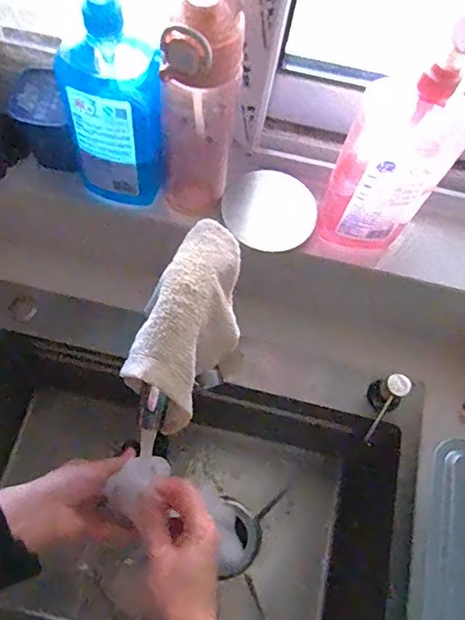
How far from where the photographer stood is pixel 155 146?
1.870 ft

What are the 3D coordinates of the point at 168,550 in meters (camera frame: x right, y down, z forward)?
(-0.056, 0.208, 0.426)

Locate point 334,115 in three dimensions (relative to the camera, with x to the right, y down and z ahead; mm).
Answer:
(123, -236, 663)

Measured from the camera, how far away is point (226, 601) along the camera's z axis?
765mm

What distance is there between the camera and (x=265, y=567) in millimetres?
785

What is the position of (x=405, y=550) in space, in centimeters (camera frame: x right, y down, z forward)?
(21.2, 29.6, 62.6)

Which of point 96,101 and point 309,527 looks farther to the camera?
point 309,527

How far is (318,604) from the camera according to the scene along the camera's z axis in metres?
0.742

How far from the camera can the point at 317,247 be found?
2.080ft

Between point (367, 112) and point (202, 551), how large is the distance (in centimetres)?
42.8

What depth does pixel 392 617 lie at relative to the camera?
59.0 cm

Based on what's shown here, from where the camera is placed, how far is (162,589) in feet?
1.333

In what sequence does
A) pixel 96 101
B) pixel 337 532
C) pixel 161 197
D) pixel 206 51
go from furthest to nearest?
pixel 337 532, pixel 161 197, pixel 96 101, pixel 206 51

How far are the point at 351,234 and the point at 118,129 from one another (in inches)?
10.98

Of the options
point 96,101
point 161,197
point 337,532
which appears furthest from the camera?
point 337,532

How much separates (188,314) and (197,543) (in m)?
0.209

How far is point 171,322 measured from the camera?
1.166ft

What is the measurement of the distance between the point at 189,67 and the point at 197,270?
0.597ft

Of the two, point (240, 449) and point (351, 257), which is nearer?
point (351, 257)

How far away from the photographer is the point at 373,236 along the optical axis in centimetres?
60.5

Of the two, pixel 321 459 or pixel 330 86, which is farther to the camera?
pixel 321 459

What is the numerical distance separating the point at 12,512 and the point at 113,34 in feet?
1.403

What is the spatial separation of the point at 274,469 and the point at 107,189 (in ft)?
1.655
